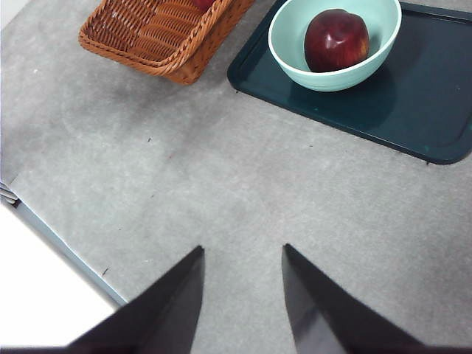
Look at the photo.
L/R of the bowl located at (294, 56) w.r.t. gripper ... Right
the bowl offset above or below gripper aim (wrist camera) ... Up 62 millimetres
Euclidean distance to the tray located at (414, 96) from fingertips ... 272 millimetres
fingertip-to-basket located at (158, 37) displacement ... Left 116 millimetres, up 83 millimetres, forward 402 millimetres
